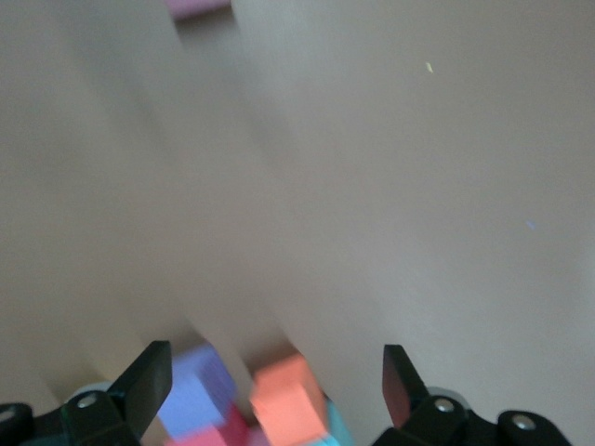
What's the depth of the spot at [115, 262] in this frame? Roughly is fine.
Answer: 399 millimeters
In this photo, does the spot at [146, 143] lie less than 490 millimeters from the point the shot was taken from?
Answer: yes
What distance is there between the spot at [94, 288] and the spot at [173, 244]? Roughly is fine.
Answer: 107 millimeters
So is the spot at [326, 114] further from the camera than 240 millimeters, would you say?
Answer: yes
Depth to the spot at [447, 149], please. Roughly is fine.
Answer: 370 millimeters
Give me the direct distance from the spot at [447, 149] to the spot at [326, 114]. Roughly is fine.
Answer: 130 millimeters
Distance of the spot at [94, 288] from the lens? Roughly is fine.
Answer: 405 millimeters
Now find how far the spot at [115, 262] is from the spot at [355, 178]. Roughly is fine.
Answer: 279 millimeters
